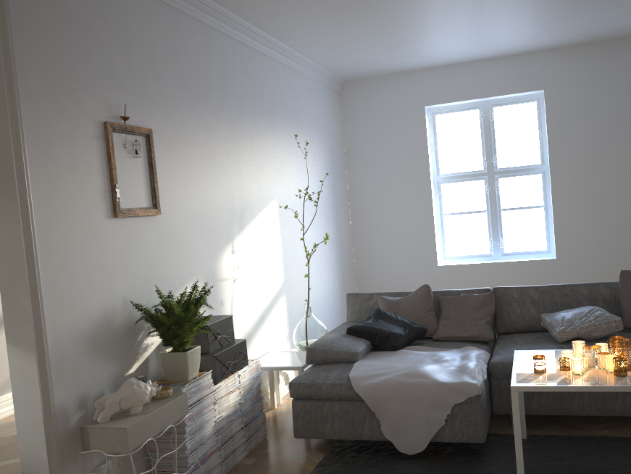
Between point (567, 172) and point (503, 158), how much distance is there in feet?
2.31

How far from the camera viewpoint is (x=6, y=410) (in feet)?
16.6

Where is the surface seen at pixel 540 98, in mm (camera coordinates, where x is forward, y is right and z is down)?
(6675, 2333, -1433)

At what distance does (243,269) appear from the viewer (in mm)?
4501

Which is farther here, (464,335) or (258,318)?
(258,318)

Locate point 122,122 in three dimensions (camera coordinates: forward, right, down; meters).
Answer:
(3.28, -0.98, -0.58)

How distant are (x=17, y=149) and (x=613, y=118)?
220 inches

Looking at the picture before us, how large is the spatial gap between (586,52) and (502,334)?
336 cm

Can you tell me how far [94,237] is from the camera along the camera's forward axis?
3.01m

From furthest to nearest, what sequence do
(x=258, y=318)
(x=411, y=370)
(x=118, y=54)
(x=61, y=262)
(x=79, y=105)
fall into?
(x=258, y=318), (x=411, y=370), (x=118, y=54), (x=79, y=105), (x=61, y=262)

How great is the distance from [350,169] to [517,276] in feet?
6.98

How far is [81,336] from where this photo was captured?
2.87 meters

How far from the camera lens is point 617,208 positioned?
20.7 feet

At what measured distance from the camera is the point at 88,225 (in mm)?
2970

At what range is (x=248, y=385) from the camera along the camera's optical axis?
152 inches

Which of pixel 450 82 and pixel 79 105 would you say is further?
pixel 450 82

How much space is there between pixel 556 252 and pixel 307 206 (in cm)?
265

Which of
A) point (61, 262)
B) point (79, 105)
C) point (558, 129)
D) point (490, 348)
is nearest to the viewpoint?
point (61, 262)

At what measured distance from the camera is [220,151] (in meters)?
4.30

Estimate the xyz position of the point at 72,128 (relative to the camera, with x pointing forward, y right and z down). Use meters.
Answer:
(2.92, -1.10, -0.49)

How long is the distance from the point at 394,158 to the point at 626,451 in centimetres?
425

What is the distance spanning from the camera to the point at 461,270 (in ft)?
22.4
